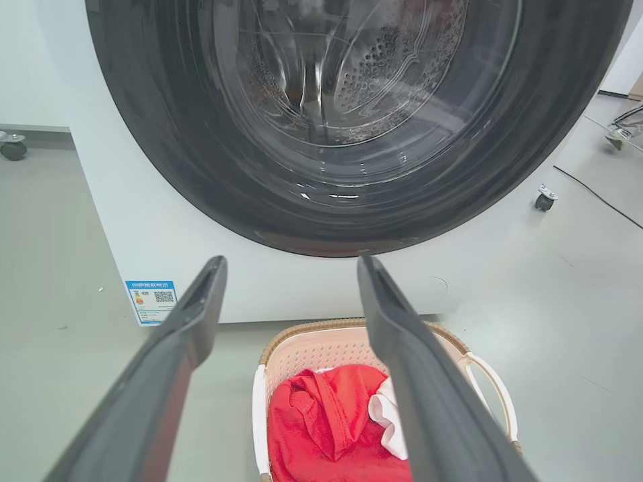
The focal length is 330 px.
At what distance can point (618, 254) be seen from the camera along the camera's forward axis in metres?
1.22

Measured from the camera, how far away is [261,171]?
0.39 m

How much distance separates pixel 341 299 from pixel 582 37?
46.0 centimetres

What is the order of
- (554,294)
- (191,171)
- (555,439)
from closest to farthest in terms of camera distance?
1. (191,171)
2. (555,439)
3. (554,294)

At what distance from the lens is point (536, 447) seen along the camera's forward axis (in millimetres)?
570

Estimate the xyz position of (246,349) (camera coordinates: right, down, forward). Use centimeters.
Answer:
(-13.0, 19.1, 55.6)

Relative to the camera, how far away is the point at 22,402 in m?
0.40

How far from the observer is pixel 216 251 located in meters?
0.47

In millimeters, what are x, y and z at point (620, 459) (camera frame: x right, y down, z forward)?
(544, 397, 588)

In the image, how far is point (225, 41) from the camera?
32.1cm

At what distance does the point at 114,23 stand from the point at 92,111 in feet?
0.31

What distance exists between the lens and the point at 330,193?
0.43 meters

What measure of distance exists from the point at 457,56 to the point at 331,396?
458 mm

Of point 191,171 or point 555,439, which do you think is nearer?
point 191,171

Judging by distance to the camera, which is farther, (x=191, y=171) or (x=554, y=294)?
(x=554, y=294)

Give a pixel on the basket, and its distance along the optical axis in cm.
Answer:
(317,349), 47.7 cm

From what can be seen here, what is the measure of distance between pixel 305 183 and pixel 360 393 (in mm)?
308

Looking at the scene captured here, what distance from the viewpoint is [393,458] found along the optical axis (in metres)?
0.41
